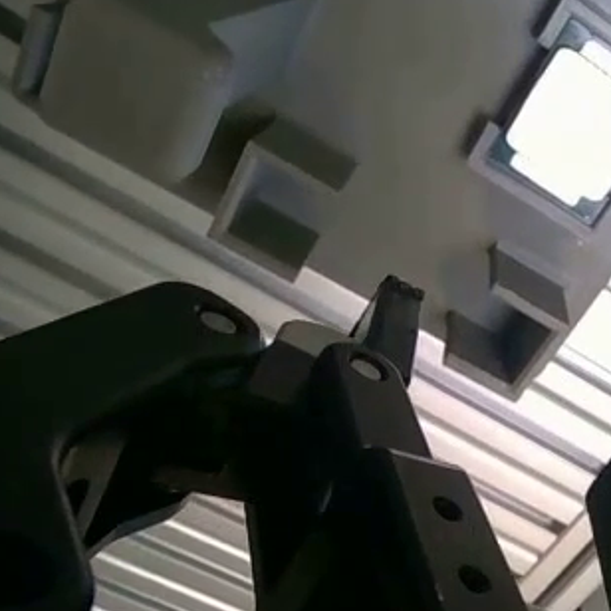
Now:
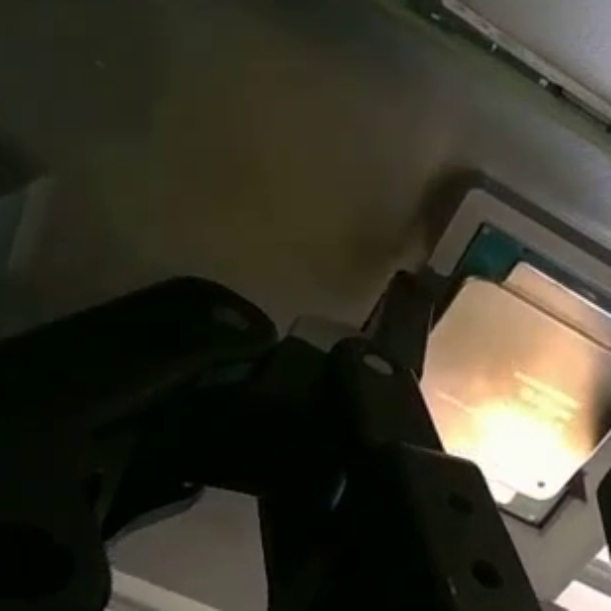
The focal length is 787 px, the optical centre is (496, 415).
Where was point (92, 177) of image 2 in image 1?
out of view
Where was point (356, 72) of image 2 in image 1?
out of view
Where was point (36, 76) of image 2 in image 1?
out of view
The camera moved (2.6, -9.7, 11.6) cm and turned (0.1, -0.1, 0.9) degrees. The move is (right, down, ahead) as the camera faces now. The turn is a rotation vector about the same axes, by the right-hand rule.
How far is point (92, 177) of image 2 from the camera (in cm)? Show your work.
Match in image 1: out of view, so can't triangulate
Estimated depth ≈ 14.5 cm
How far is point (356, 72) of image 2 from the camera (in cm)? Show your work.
Match in image 1: out of view, so can't triangulate
Estimated depth ≈ 13.6 cm
